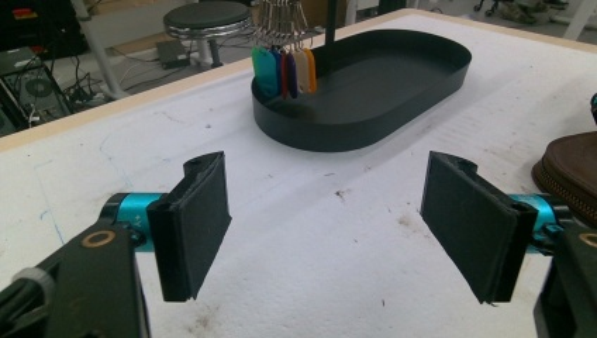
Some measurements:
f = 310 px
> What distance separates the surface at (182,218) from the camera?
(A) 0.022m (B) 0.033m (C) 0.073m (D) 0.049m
C
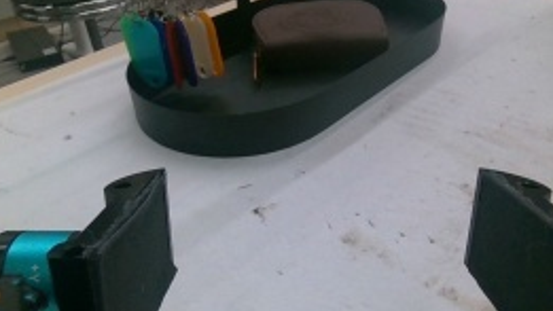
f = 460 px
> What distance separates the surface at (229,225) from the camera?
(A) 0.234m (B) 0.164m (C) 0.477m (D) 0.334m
A
